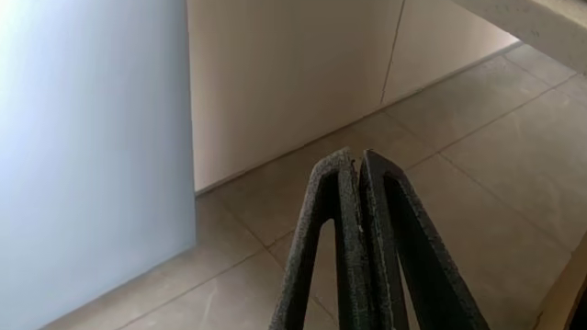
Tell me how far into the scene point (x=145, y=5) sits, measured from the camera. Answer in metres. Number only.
0.90
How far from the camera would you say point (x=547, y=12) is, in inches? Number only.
20
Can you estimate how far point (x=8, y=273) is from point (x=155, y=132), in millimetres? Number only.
350
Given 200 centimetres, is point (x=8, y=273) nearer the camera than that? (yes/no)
Yes.
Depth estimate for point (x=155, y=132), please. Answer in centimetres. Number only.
106
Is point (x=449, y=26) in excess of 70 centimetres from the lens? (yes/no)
Yes.
